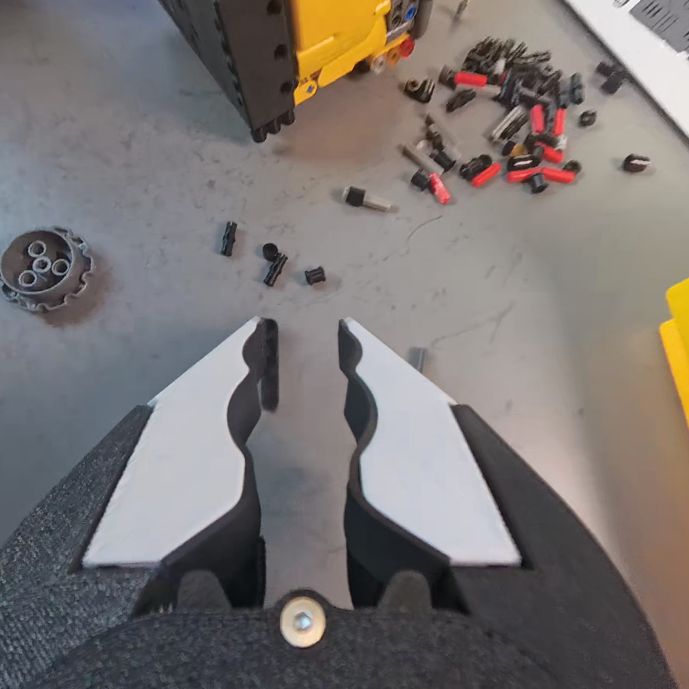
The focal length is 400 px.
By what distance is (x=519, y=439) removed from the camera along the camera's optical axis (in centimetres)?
18.0

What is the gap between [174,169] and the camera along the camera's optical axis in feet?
0.64

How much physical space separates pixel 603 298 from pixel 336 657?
0.21m

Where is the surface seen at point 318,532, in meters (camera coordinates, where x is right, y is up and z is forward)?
(-0.012, -0.076, 0.157)

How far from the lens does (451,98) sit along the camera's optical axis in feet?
0.75

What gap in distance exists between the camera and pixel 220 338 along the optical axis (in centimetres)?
17.4

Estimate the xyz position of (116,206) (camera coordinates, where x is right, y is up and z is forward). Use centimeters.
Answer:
(-11.1, 6.5, 18.5)

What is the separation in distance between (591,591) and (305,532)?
0.12 meters

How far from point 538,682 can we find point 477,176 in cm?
20.8

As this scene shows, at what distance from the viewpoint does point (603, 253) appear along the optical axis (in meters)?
0.21

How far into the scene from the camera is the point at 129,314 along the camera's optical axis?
0.562ft

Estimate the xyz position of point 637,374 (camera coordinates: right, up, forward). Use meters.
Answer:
(0.130, -0.015, 0.196)

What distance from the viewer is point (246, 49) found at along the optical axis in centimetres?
15.3

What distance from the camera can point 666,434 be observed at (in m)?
0.19

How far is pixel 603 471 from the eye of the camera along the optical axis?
18.1 centimetres
